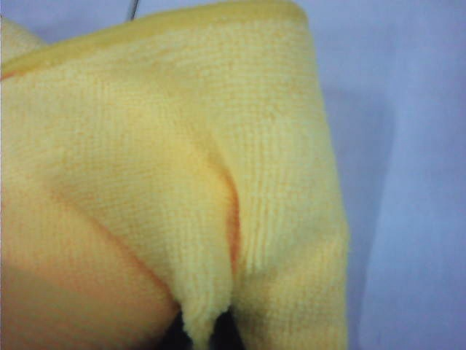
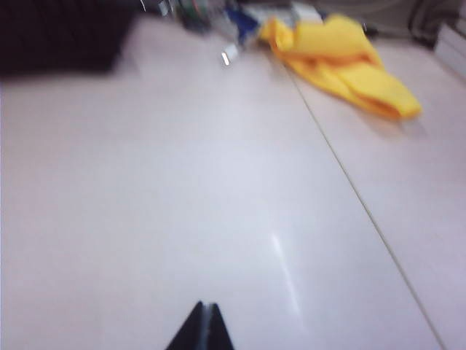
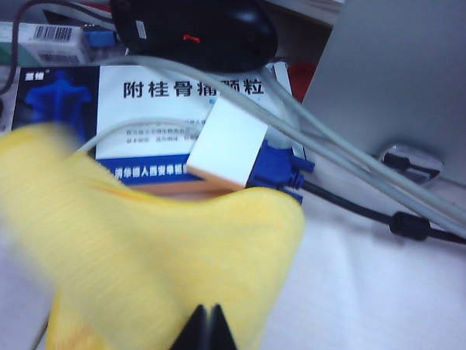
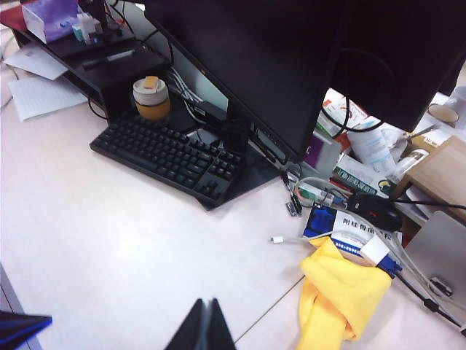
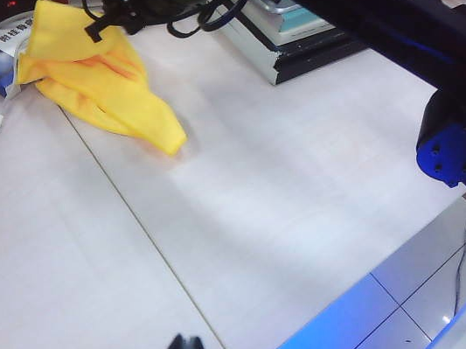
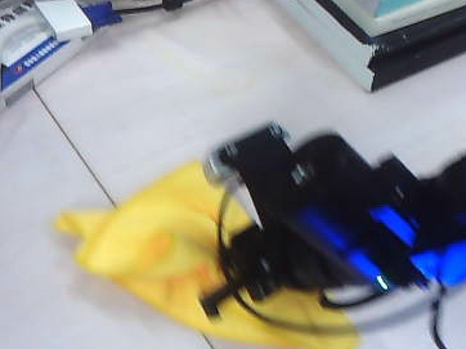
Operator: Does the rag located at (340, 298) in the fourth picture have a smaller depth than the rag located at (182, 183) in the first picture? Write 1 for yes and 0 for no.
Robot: 0
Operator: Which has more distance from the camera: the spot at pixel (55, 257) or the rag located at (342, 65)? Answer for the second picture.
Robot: rag located at (342, 65)
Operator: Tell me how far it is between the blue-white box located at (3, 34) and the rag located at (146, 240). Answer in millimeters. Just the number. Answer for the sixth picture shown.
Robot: 308
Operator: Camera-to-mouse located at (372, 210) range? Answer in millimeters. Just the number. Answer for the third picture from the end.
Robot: 687
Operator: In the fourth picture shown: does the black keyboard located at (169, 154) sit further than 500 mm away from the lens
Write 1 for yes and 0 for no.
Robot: 1
